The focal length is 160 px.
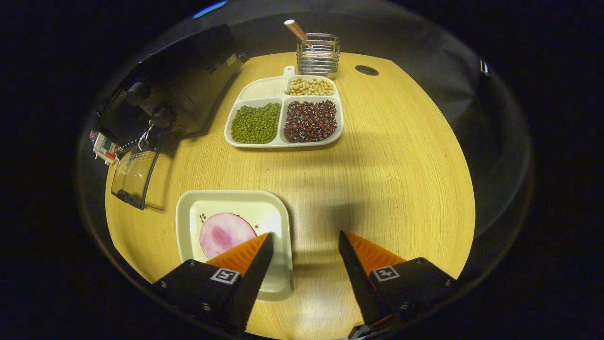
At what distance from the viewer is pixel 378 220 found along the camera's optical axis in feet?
0.473

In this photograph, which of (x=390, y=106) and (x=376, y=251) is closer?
(x=376, y=251)

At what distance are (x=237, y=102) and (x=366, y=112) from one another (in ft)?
0.651

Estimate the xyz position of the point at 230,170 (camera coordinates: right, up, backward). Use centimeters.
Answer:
(-9.1, 0.4, -17.5)

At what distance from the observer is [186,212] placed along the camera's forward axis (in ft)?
0.493

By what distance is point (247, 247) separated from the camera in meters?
0.112

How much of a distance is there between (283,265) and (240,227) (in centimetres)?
6.7

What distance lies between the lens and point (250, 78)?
24.6cm

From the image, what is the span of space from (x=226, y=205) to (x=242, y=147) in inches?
3.43

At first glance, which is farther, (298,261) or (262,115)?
(262,115)

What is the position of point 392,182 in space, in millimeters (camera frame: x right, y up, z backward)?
(107, -13, -158)

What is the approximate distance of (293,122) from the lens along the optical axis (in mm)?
177

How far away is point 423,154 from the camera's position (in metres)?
0.168

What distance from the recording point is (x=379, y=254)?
0.089 meters

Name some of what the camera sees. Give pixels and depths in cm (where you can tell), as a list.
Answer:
- white divided tray (282,111): 18.0 cm
- wire holder (317,53)
- round pink slice (225,233): 14.3 cm
- wooden table (400,165): 16.5 cm
- square cream plate (188,212): 15.4 cm
- electric oven (174,90)

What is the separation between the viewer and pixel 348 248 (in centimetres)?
11.1

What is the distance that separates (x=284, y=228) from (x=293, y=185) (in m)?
0.053
